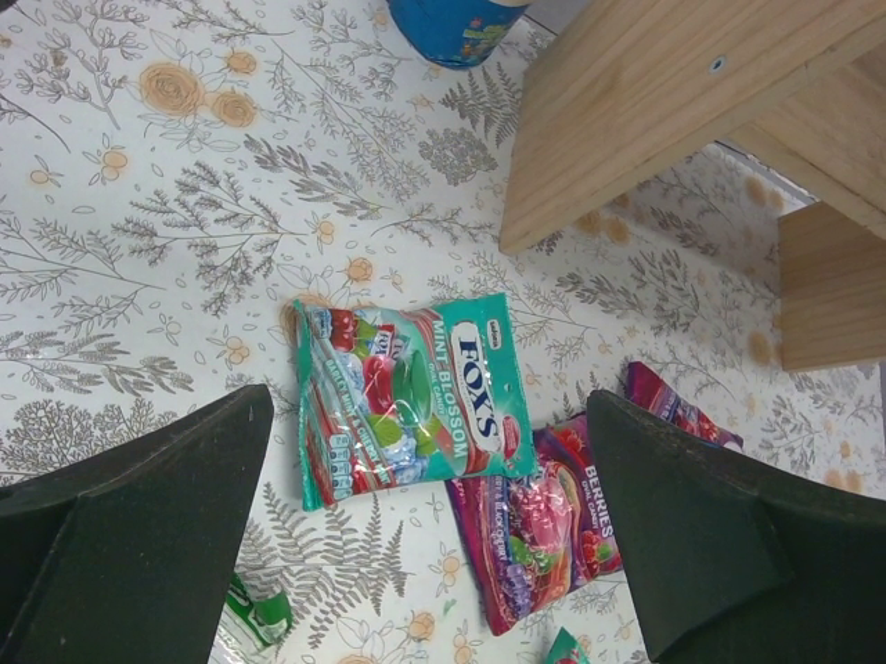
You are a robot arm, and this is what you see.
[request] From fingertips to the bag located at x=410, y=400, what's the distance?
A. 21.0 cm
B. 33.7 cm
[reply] A. 21.0 cm
